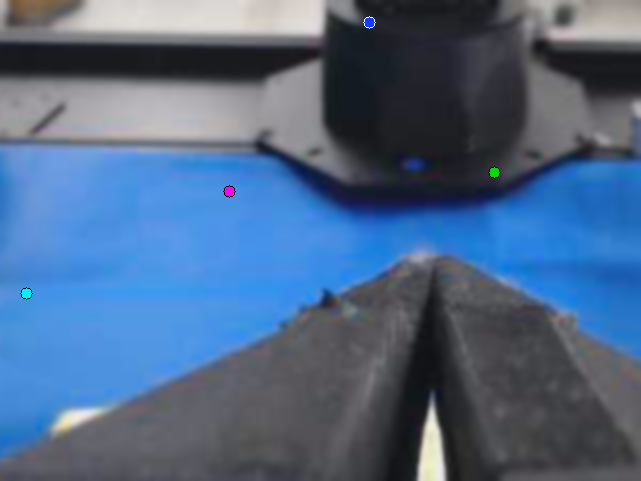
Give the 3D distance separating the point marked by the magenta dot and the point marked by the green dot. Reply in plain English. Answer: As the crow flies, the point marked by the magenta dot to the point marked by the green dot is 154mm.
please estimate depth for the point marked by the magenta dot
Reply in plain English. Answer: The point marked by the magenta dot sits 787mm from the camera.
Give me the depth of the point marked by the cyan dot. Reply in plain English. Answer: The depth of the point marked by the cyan dot is 704mm.
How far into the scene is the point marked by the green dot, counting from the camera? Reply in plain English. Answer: The photo places the point marked by the green dot at a depth of 761mm.
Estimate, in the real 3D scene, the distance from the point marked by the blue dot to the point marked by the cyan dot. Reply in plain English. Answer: Between the point marked by the blue dot and the point marked by the cyan dot, the distance is 233mm.
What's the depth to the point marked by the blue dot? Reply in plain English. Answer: The photo places the point marked by the blue dot at a depth of 738mm.
